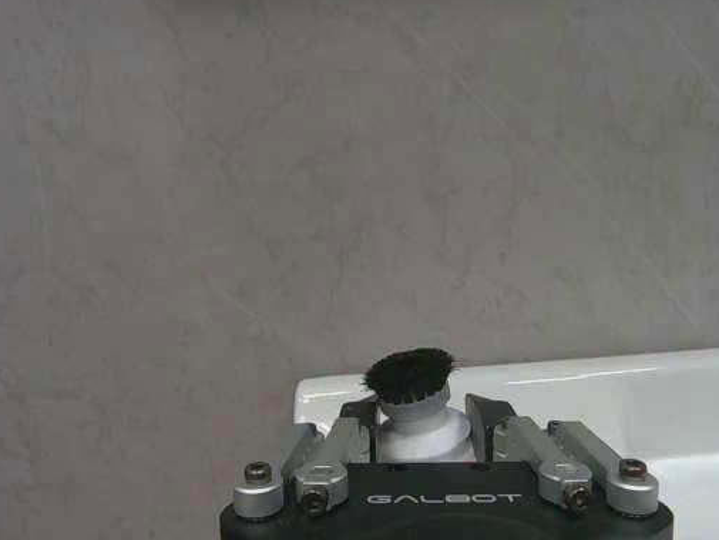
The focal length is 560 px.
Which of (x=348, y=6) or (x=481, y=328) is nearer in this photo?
(x=348, y=6)

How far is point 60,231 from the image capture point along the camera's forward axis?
376 millimetres

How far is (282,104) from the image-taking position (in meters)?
0.350

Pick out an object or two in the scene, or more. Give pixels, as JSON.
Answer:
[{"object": "black cap", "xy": [410, 372]}]

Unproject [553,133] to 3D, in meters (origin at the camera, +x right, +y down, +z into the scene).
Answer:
(0.122, -0.086, 0.346)

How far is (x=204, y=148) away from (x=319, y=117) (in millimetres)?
75

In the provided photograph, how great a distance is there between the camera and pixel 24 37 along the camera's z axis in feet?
1.140

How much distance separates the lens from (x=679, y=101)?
338 millimetres

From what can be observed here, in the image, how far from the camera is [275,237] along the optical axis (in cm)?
37.1

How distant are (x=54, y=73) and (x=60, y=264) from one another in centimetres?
11.9

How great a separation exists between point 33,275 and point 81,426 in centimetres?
11.3

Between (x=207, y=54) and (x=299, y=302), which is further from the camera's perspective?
(x=299, y=302)

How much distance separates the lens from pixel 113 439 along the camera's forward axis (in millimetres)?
414

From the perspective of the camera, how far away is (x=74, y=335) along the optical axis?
394mm

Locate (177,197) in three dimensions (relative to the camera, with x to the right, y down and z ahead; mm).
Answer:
(-115, -46, 367)

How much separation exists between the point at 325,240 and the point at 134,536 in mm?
277

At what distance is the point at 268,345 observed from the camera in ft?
1.279

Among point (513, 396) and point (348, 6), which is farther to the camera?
point (513, 396)
